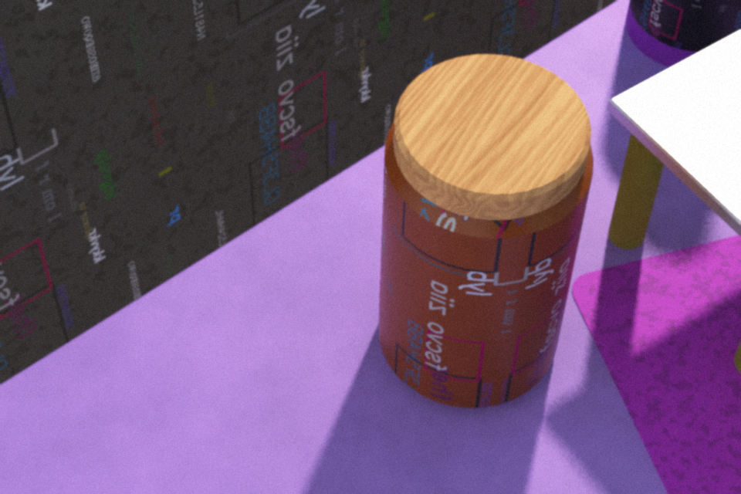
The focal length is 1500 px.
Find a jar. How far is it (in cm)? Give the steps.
Pixel: (481, 227)
Endpoints: (382, 210), (576, 250)
Size in pixels = √((576 - 382)² + (250 - 210)²) = 198 px
True size ≈ 8.0 cm
Distance = focal length × true size / size in pixels = 1500 × 8.0 / 198 = 60.6 cm
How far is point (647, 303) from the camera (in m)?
0.706
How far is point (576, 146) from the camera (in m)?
0.568
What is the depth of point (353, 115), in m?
1.094
